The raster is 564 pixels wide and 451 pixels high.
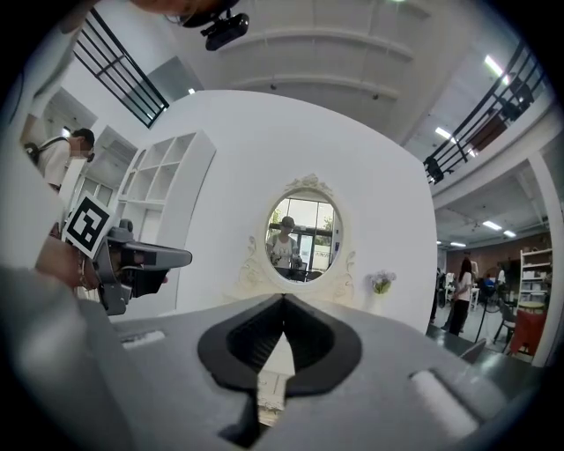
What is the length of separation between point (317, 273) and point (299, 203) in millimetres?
446

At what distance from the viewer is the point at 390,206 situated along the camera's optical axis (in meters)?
0.760

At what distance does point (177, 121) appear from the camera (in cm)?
136.4

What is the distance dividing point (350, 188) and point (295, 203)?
37.9cm

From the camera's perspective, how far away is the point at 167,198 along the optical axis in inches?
27.09

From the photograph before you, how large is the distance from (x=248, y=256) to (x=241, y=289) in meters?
0.201

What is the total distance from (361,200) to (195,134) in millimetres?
1340

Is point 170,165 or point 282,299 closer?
point 282,299

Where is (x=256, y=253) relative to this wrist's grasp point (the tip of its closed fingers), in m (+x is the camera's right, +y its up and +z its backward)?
(-0.151, -0.110, -0.655)

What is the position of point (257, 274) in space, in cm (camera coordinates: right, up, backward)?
(-15.1, -28.4, -73.7)

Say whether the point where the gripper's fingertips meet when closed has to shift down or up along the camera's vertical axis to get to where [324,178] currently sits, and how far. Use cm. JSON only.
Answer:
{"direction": "up", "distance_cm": 37.0}

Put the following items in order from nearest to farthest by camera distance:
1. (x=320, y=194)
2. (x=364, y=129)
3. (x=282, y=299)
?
1. (x=282, y=299)
2. (x=320, y=194)
3. (x=364, y=129)

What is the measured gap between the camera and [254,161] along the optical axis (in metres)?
0.942

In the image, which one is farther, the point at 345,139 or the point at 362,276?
the point at 345,139

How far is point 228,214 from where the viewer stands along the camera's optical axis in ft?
2.841

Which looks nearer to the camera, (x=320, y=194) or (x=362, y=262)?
(x=362, y=262)

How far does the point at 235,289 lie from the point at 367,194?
1.043 metres

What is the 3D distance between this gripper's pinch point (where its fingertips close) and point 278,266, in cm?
68.8

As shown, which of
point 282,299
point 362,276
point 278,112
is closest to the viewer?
point 282,299

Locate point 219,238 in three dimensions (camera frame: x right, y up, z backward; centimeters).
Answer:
(-42.7, -8.5, -83.5)

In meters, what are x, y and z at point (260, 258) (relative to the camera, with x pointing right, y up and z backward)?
(-0.136, -0.192, -0.751)

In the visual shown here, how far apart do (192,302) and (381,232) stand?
135.2 centimetres

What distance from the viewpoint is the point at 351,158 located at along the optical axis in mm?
867

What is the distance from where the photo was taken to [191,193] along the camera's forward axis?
34.89 inches

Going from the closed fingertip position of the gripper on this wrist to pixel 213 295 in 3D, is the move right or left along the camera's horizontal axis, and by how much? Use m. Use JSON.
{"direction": "left", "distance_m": 0.448}

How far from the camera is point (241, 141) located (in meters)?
1.023

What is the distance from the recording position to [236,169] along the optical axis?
0.950 meters
